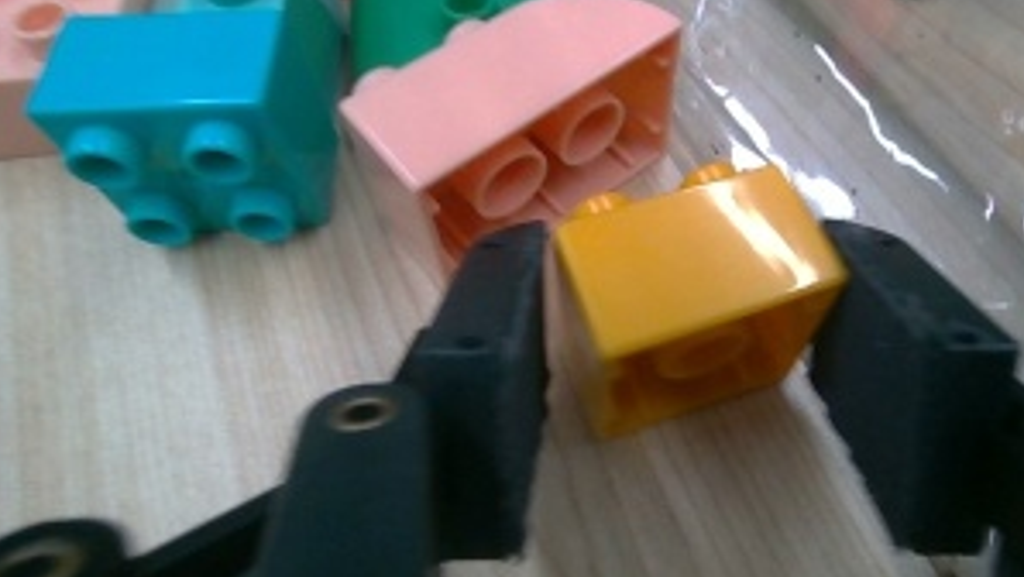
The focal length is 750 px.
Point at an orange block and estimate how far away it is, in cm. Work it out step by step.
Location: (692, 290)
Endpoints: (585, 325), (831, 250)
Apparent span = sqrt((831 - 585)^2 + (325 - 250)^2) = 257 px
Real span: about 2.8 cm
Distance from the camera = focal length * real span / apparent span = 750 * 2.8 / 257 = 8.2 cm
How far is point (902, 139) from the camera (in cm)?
14.2
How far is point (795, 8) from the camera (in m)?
0.160
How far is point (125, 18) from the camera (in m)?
0.110
